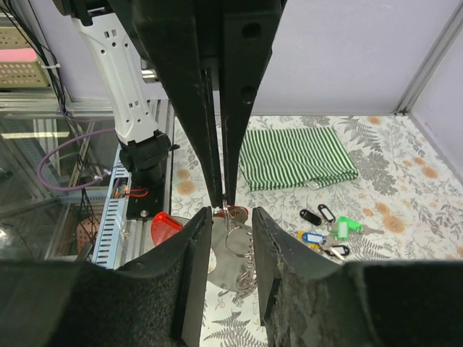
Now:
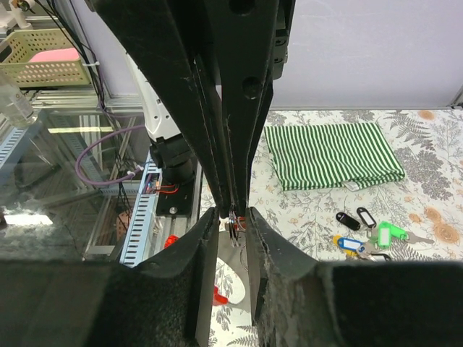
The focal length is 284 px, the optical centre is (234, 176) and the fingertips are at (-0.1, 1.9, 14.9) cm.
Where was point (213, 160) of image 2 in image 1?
[210, 155]
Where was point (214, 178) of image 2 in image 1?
[210, 171]
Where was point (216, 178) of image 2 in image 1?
[212, 171]
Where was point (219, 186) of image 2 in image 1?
[214, 178]
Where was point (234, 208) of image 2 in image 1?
[225, 197]
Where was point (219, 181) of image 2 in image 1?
[214, 173]
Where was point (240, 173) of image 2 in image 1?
[232, 167]
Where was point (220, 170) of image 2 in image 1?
[214, 164]
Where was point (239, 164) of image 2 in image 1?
[232, 159]
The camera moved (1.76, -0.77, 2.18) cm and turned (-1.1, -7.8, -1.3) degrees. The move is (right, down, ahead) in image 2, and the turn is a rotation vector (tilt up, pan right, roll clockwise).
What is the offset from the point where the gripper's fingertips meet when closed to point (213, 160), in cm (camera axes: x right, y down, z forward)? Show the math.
Match in image 1: (210, 155)
Lens distortion: small
Corrected for the turn = (210, 155) rotated by (1.1, 7.8, 1.3) degrees = (249, 149)
Shift in x = 249 - 213 = 36 px
Pixels from centre = 249 - 234 = 15 px
Depth = (focal length * move right - pixels from centre * move ahead) / shift = (284 * 1.76 - 15 * 2.18) / 36 = (499.84 - 32.7) / 36 = 467.14 / 36 = 13.0 cm
Right of the camera = (x - centre x) * depth / focal length = (213 - 234) * 13.0 / 284 = -1.0 cm
Down from the camera = (y - centre y) * depth / focal length = (160 - 176) * 13.0 / 284 = -0.7 cm
From the fingertips = (right, down, depth) - fingertips = (-1.0, -0.7, 13.0) - (-0.1, 1.9, 14.9) = (-0.9, -2.6, -1.9) cm
Would the fingertips close on that exact spot? no
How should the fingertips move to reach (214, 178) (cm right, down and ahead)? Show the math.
Match in image 1: (210, 171)
Lens distortion: small
Corrected for the turn = (210, 171) rotated by (1.1, 7.8, 1.3) degrees = (249, 165)
Shift in x = 249 - 214 = 35 px
Pixels from centre = 249 - 234 = 15 px
Depth = (focal length * move right - pixels from centre * move ahead) / shift = (284 * 1.76 - 15 * 2.18) / 35 = (499.84 - 32.7) / 35 = 467.14 / 35 = 13.3 cm
Right of the camera = (x - centre x) * depth / focal length = (214 - 234) * 13.3 / 284 = -0.9 cm
Down from the camera = (y - centre y) * depth / focal length = (178 - 176) * 13.3 / 284 = 0.1 cm
From the fingertips = (right, down, depth) - fingertips = (-0.9, 0.1, 13.3) - (-0.1, 1.9, 14.9) = (-0.8, -1.8, -1.6) cm
Would the fingertips close on that exact spot? no
